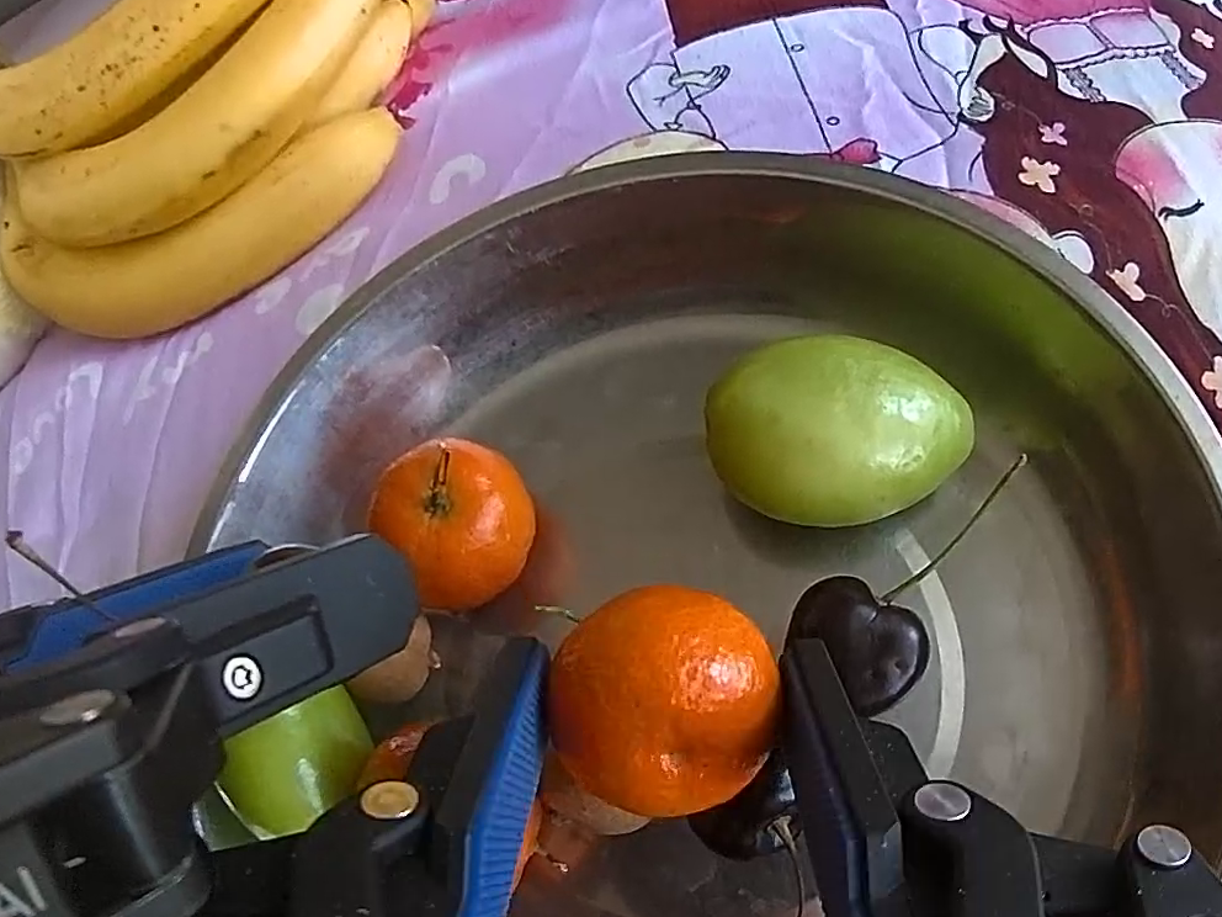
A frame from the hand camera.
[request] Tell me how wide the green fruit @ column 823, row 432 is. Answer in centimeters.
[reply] I'd put it at 3.7 centimeters.
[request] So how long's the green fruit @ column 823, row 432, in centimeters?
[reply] That's around 5.4 centimeters.
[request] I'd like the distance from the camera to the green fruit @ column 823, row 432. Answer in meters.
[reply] It's roughly 0.138 meters from the lens.
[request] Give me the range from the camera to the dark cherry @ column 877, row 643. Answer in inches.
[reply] Its depth is about 5.2 inches.
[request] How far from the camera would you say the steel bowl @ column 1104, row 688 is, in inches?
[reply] It's roughly 5.4 inches from the lens.
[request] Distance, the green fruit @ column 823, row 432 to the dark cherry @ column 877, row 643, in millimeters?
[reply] Approximately 41 millimeters.
